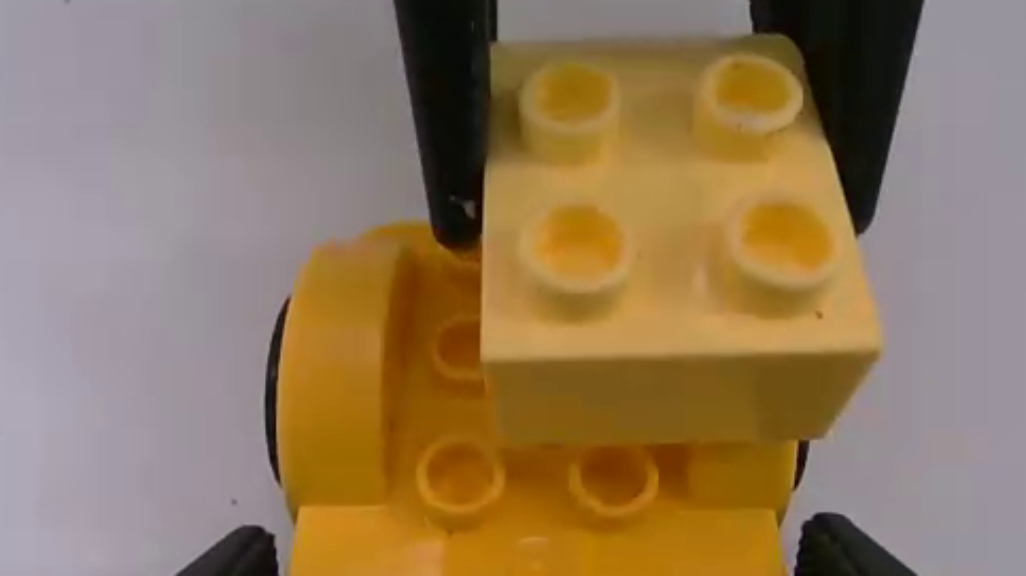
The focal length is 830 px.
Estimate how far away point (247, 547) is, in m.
0.085
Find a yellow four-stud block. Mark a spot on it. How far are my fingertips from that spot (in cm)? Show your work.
Where the fingertips would meet: at (536, 568), depth ≈ 9.5 cm
Yellow four-stud block: at (680, 205), depth ≈ 7.5 cm
Forward = object depth − fingertip depth = 7.5 − 9.5 = -2.0 cm
Right of the fingertips ≈ 1.3 cm
Down from the fingertips ≈ -4.0 cm
Total distance = √(forward² + right² + down²) = √((-2.0)² + 1.3² + (-4.0)²) = 4.7 cm
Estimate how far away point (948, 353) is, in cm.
13.0
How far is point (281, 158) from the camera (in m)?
0.157
